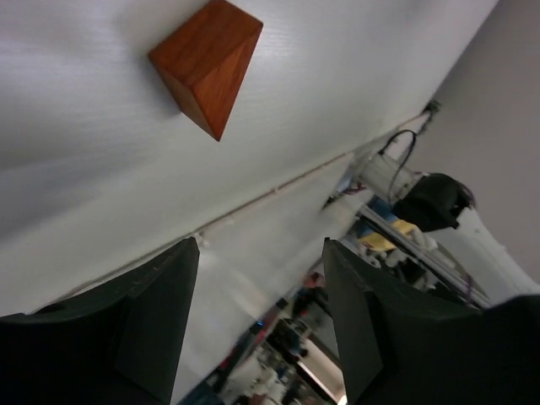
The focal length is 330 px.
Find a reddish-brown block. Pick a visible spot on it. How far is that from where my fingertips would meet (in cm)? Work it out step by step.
Where the fingertips would meet: pixel (258, 244), depth ≈ 14.9 cm
Reddish-brown block: pixel (201, 62), depth ≈ 13.1 cm
Ahead = object depth − fingertip depth = 13.1 − 14.9 = -1.8 cm
Right of the fingertips ≈ -2.2 cm
Down from the fingertips ≈ -7.4 cm
Total distance = √(ahead² + right² + down²) = √((-1.8)² + (-2.2)² + (-7.4)²) = 7.9 cm
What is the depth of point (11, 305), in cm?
16.7
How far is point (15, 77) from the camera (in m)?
0.104
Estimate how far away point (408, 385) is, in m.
0.061
